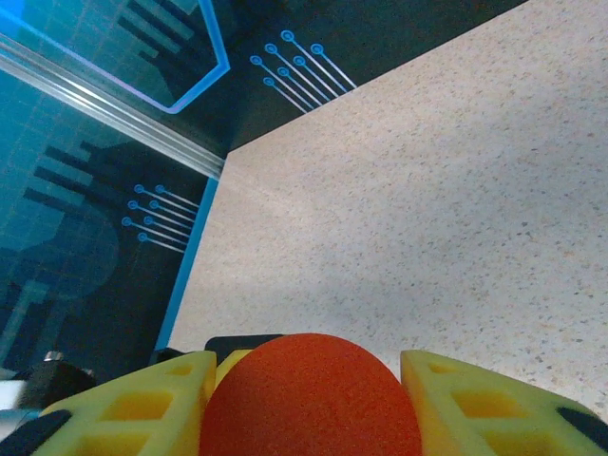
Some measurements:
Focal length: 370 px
From where the picture was taken, the point at (242, 62) is about 56 cm away.
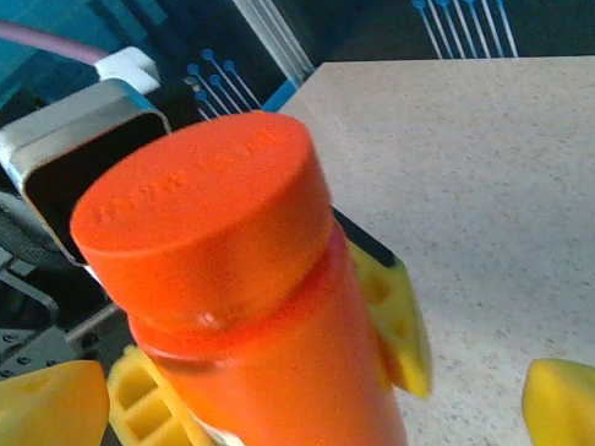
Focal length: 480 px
From where the picture was taken, the point at (549, 32) is about 50 cm away.
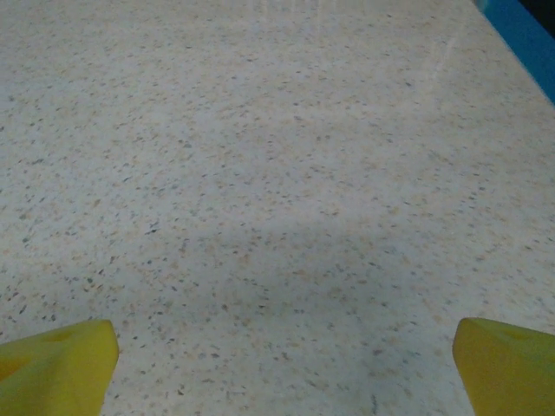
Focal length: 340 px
From where the picture was taken, the point at (540, 350) is about 7 cm away.
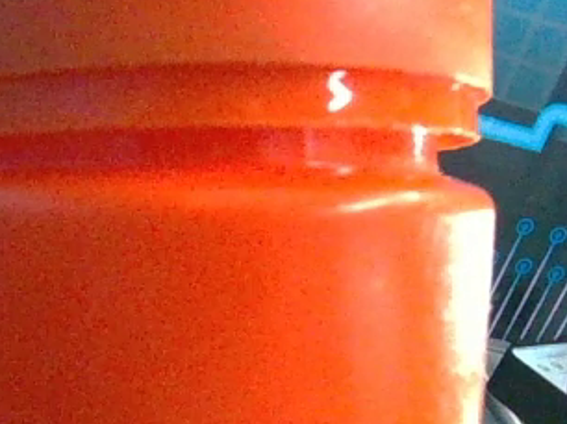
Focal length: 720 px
From where the picture was taken, the point at (373, 197) is about 6 cm away.
